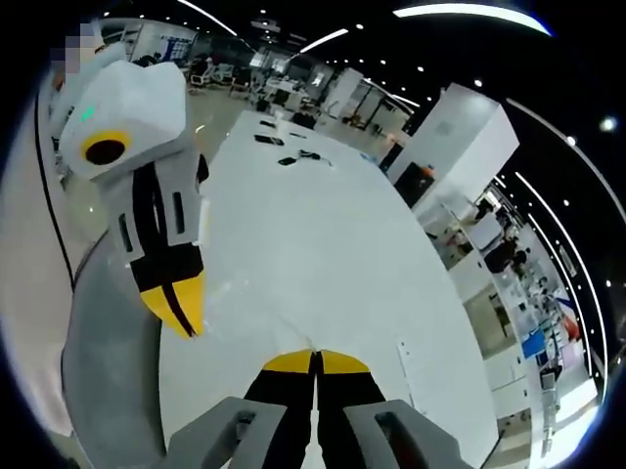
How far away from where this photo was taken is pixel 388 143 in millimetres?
5631

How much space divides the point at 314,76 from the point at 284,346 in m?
7.25

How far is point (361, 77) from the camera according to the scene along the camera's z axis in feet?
15.21

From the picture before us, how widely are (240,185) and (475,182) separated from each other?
3224 mm

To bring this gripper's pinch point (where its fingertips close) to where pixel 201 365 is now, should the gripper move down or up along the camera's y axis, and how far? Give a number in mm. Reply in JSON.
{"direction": "down", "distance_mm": 150}

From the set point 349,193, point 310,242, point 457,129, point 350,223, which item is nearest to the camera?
point 310,242

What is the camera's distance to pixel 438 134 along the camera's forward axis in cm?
223.7

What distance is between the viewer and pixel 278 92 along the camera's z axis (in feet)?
13.60

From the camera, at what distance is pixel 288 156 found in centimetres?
94.8

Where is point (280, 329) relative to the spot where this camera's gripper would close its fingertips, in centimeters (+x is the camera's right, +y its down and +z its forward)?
(-8.1, 10.9, 27.8)

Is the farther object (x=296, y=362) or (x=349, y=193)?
(x=349, y=193)

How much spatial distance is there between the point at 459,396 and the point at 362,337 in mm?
501

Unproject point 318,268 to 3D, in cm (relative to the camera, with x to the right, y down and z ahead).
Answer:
(1.2, 4.7, 56.6)

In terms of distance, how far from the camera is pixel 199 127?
2.71 m

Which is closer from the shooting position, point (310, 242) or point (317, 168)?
point (310, 242)

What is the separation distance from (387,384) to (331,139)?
1699mm

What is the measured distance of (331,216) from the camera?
2.481 feet

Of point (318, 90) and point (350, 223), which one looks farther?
point (318, 90)

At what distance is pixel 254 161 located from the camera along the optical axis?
2.575ft

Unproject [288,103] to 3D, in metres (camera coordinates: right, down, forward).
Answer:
(-0.681, -3.922, 4.408)

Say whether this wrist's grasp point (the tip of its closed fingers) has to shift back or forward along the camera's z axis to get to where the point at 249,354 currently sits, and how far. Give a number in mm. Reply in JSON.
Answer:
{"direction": "forward", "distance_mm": 217}

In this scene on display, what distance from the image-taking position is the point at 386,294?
624 millimetres

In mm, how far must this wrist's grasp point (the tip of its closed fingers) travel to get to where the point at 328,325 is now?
357

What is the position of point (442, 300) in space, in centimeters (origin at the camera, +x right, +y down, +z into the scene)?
(56.9, 21.9, 76.8)

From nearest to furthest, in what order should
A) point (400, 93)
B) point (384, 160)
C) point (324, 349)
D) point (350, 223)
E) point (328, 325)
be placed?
point (324, 349) < point (328, 325) < point (350, 223) < point (384, 160) < point (400, 93)

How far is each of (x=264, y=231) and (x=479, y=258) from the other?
232.5 cm

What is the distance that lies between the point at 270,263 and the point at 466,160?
9.419 feet
